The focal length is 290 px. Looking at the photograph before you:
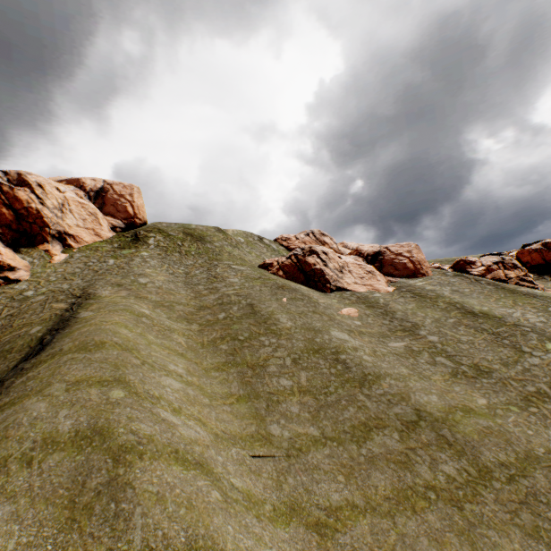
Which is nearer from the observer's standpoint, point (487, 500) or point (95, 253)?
point (487, 500)

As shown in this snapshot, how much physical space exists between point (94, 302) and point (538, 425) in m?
31.7

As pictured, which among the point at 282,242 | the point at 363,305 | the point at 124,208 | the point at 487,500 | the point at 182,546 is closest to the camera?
the point at 182,546

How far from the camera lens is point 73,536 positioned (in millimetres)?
7434

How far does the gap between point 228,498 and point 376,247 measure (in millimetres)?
41487

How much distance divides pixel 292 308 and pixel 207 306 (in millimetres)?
8371

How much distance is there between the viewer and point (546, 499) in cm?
1207

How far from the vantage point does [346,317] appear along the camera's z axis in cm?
2865

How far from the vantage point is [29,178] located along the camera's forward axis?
1507 inches

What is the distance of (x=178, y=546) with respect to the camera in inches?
303

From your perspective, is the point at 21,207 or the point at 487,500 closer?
the point at 487,500

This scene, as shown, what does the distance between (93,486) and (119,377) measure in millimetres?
5125

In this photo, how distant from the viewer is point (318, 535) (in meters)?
10.3

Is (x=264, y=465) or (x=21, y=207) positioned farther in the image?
(x=21, y=207)

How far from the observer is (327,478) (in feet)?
41.1

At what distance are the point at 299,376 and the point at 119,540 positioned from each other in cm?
1273

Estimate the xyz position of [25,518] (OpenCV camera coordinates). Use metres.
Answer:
(-6.51, 6.35, 7.55)

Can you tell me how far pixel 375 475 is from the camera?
1291 cm

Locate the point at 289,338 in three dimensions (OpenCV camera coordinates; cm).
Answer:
(113, 506, 2282)

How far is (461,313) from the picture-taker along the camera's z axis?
28.9m

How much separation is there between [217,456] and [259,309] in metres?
16.4

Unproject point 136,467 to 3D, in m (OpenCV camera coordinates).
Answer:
(-4.42, 6.12, 9.17)

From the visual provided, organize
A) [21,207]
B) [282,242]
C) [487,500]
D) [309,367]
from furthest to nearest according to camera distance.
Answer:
[282,242] → [21,207] → [309,367] → [487,500]
